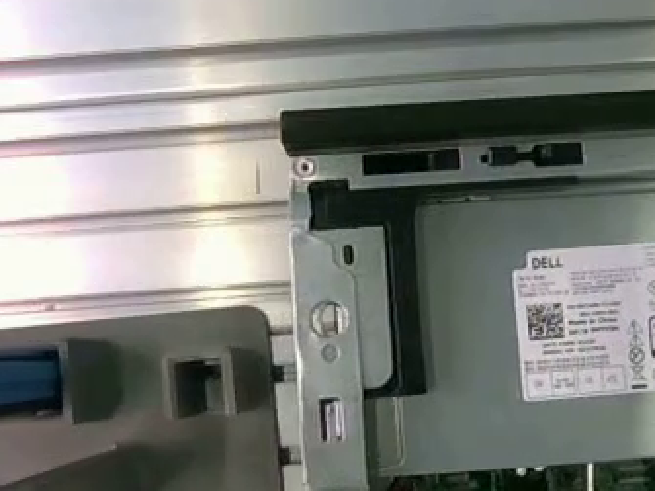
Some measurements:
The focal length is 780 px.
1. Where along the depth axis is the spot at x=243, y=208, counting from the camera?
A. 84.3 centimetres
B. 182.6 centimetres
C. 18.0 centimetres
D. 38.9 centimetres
D
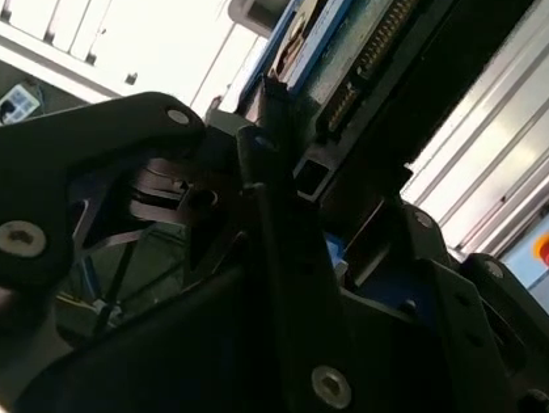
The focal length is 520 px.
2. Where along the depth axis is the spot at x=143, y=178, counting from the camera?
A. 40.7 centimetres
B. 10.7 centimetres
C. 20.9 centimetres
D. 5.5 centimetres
B
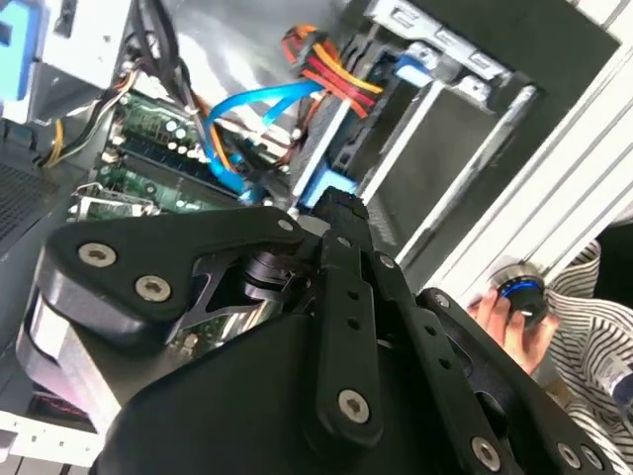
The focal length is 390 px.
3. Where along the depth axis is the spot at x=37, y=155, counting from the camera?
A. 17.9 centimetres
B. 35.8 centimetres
B
